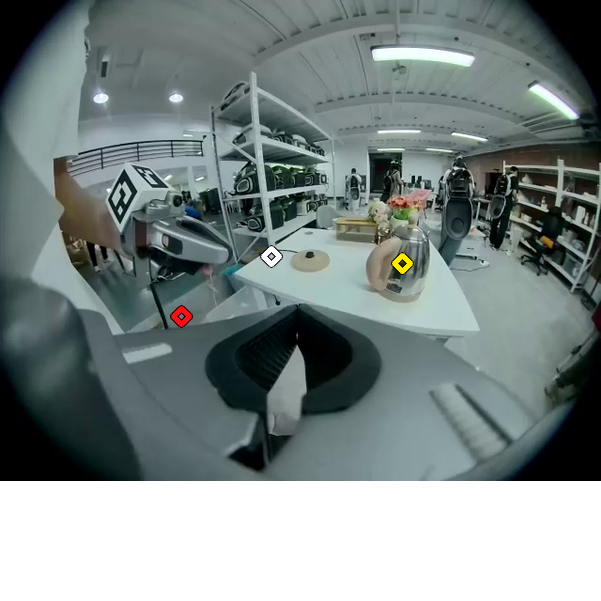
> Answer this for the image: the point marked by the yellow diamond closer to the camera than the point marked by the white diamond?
Yes.
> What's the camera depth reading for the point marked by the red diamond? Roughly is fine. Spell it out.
Ninety-eight centimetres.
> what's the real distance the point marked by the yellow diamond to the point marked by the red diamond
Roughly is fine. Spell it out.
One hundred sixty-one centimetres.
